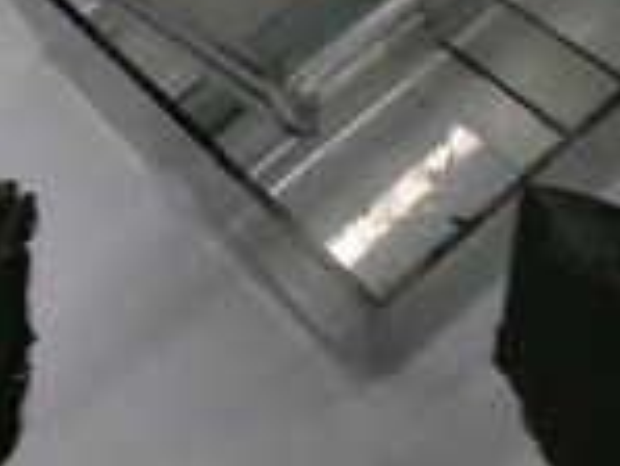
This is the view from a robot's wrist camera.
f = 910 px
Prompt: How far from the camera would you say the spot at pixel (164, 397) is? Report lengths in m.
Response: 0.167 m

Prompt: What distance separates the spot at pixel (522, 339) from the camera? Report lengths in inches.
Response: 3.9 in

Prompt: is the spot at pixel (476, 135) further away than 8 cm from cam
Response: Yes

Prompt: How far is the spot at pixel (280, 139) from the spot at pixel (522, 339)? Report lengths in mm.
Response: 95 mm

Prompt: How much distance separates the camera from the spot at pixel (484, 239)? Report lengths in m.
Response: 0.134 m

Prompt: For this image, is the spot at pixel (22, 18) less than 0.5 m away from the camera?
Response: Yes

